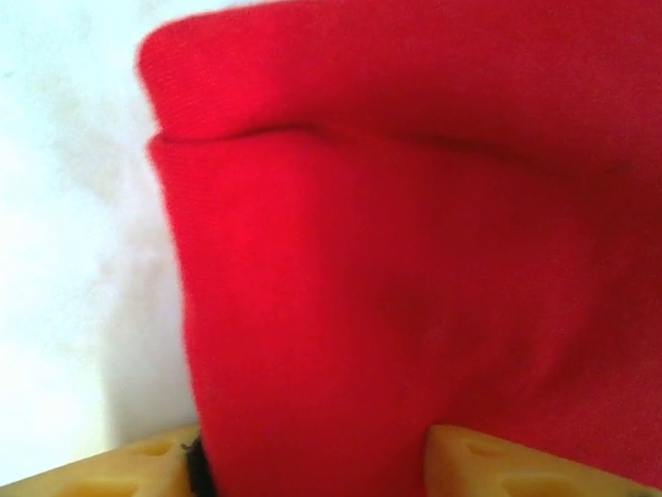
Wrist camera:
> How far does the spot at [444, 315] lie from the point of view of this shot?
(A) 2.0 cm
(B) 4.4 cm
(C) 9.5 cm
(C) 9.5 cm
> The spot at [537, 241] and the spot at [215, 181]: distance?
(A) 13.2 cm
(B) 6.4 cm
(B) 6.4 cm
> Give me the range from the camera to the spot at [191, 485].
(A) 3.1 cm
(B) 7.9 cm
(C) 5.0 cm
(B) 7.9 cm
